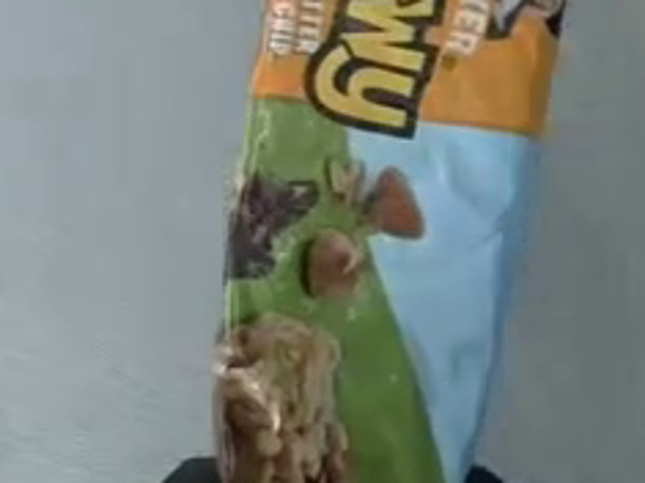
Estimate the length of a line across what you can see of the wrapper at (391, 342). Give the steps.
Real span ≈ 3.0 cm
Edge pixels: (224, 321), (496, 356)
Span in the image = sqrt((496 - 224)^2 + (356 - 321)^2) = 274 px
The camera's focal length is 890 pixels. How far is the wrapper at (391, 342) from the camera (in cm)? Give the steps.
Distance from the camera = focal length * real span / span in the image = 890 * 3.0 / 274 = 9.7 cm
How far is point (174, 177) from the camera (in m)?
0.14
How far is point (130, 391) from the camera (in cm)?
13.7
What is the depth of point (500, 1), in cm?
9.5
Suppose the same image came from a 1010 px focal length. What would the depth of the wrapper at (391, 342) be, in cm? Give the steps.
Distance from the camera = focal length * real span / span in the image = 1010 * 3.0 / 274 = 11.1 cm
